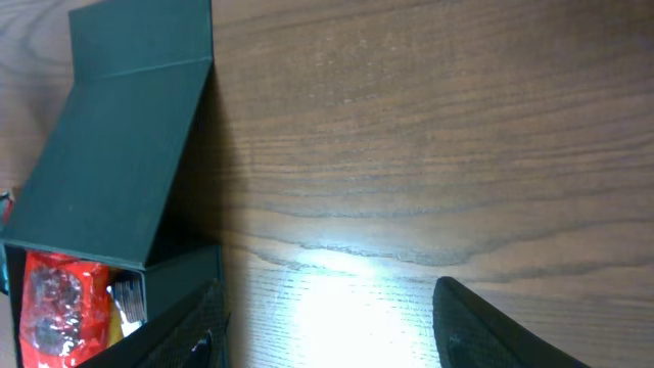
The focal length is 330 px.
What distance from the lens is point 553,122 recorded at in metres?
0.20

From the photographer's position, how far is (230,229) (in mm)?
304

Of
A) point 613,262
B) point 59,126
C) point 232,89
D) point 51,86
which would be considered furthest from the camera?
point 51,86

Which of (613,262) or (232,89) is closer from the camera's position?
(613,262)

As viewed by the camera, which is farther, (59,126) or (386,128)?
(59,126)

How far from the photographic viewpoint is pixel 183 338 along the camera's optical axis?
6.9 centimetres

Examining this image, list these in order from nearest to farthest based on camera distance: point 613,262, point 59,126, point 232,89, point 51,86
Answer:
1. point 613,262
2. point 232,89
3. point 59,126
4. point 51,86

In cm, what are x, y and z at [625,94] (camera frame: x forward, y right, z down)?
(18.3, 16.8, -4.9)

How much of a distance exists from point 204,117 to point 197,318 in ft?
0.85

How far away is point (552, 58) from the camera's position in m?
0.20

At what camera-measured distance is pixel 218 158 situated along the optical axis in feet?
0.99

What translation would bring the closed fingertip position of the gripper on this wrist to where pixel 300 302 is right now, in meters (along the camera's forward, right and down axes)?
(0.186, -0.019, 0.067)

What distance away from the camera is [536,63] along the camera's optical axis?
0.20 meters

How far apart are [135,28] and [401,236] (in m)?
0.32

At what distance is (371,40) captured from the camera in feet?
0.78

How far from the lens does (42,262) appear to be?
1.028ft

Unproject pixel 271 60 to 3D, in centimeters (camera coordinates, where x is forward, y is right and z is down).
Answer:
(27.1, -4.3, -9.9)

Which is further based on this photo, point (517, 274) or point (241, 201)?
point (241, 201)

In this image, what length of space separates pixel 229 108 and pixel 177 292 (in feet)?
0.52

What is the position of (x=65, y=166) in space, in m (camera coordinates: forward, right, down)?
(0.315, -0.248, -0.016)

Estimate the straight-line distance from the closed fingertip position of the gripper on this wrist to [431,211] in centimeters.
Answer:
15.6

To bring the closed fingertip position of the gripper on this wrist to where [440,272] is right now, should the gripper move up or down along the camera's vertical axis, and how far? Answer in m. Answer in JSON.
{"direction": "down", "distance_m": 0.028}

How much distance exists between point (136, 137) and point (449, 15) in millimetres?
269

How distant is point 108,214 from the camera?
269 millimetres

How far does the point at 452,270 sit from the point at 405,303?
43 millimetres

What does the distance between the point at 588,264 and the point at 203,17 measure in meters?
0.34

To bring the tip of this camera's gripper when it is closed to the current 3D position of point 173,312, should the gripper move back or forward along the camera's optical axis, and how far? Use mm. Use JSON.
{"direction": "back", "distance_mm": 23}
